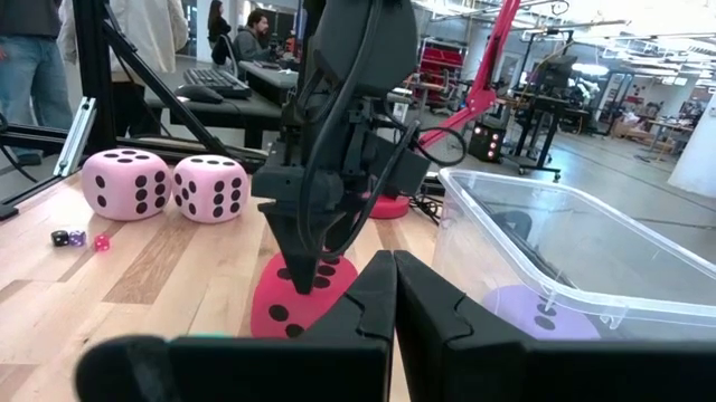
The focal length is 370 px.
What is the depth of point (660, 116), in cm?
527.5
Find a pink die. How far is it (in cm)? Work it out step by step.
Position in the image: (125, 173)
Endpoints: (126, 150), (126, 220)
Size in the image = 220 - 150 = 70 px
Physical size: about 9.4 cm
Distance = focal length * physical size / size in the image = 370 * 9.4 / 70 = 49.7 cm
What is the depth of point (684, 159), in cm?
462.5
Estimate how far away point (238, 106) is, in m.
1.008
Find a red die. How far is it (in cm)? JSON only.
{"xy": [101, 239], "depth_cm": 42.2}
